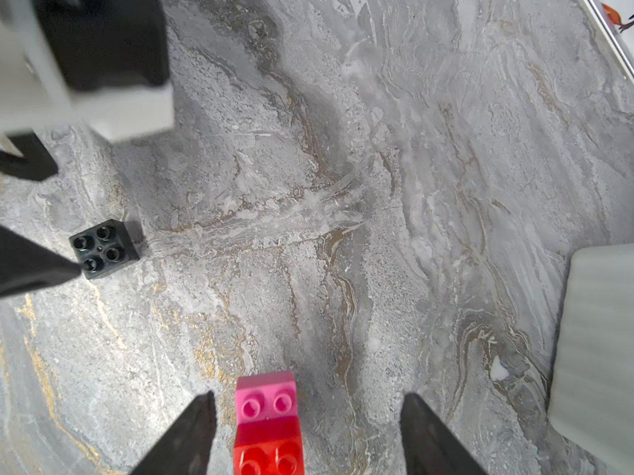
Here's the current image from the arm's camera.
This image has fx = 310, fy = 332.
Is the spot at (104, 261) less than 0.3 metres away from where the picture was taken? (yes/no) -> Yes.
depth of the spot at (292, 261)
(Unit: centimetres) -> 26.3 centimetres.
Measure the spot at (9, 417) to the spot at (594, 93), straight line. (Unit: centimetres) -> 61.4 centimetres.
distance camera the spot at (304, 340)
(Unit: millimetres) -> 261 millimetres.
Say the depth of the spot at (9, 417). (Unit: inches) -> 8.3 inches.
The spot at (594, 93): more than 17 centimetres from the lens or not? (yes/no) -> Yes.
